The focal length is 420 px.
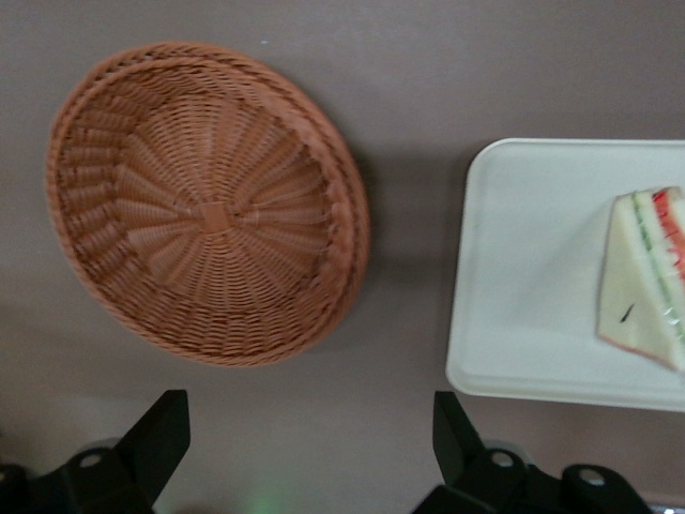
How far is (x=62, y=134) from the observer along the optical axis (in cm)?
34.1

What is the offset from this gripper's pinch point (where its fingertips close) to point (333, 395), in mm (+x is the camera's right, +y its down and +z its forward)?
(-2, 104, 323)

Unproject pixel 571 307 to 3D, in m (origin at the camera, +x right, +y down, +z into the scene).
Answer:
(0.219, 0.044, 0.402)

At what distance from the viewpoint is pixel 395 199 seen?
0.385 metres

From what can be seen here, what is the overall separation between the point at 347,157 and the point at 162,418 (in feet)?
0.788

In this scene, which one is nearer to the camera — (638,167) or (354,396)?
(638,167)

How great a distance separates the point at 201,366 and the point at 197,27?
35.9cm

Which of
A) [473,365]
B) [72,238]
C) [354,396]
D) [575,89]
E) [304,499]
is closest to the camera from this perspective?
[575,89]

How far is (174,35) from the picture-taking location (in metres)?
0.355

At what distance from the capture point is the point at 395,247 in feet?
1.323

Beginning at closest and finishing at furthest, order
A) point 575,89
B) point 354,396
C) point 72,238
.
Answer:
1. point 575,89
2. point 72,238
3. point 354,396

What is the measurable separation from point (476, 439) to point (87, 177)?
40.3 centimetres

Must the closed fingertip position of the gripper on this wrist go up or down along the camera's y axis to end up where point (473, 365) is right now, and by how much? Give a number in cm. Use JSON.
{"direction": "down", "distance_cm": 5.8}

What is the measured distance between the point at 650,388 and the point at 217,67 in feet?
1.656

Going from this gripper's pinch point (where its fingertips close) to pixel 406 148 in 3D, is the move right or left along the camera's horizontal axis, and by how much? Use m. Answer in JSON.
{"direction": "right", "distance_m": 0.066}

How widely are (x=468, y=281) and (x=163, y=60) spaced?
32.2cm

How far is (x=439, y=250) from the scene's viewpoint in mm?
398

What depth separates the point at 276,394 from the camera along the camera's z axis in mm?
498

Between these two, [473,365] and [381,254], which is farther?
[473,365]

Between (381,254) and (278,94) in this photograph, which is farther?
(381,254)

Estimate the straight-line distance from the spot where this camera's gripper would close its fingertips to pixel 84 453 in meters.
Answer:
0.080

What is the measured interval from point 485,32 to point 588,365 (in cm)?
33.4

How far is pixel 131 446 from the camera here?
4.41 inches

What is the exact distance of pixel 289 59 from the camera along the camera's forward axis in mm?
350

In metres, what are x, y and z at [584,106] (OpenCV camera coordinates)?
(0.194, -0.127, 0.334)

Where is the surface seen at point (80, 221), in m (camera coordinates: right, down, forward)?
(-0.250, -0.039, 0.390)

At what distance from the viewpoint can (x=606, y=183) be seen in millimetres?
353
